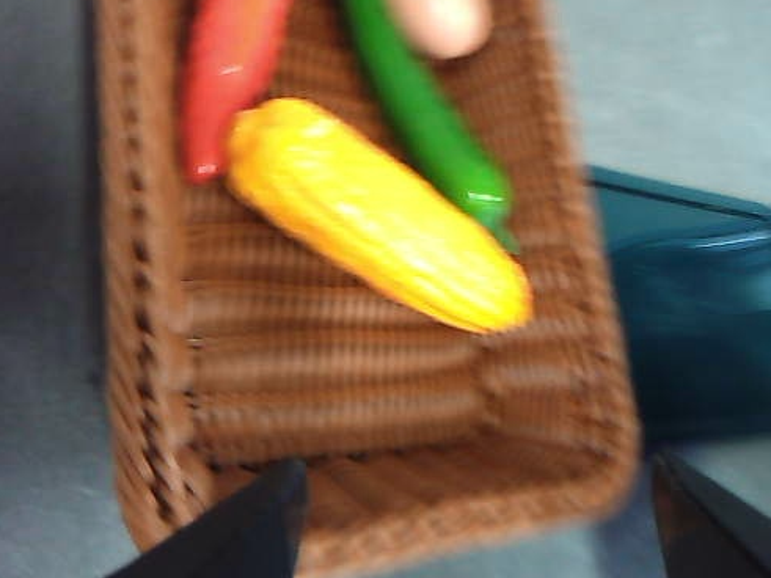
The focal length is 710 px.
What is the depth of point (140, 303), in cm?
20.4
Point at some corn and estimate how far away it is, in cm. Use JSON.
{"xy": [379, 215], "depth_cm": 26.4}
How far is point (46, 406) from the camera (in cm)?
23.6
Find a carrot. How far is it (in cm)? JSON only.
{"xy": [242, 35], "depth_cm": 26.6}
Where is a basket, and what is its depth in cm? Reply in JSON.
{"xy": [156, 318], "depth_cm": 20.4}
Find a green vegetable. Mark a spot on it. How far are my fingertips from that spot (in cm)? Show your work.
Where the fingertips would meet: at (486, 473), depth ≈ 12.3 cm
Green vegetable: at (423, 98), depth ≈ 32.2 cm
Ahead = object depth − fingertip depth = 32.2 − 12.3 = 19.9 cm
Right of the fingertips ≈ -2.7 cm
Down from the fingertips ≈ -12.2 cm
Distance = √(ahead² + right² + down²) = √(19.9² + (-2.7)² + (-12.2)²) = 23.5 cm
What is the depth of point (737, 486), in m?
0.434
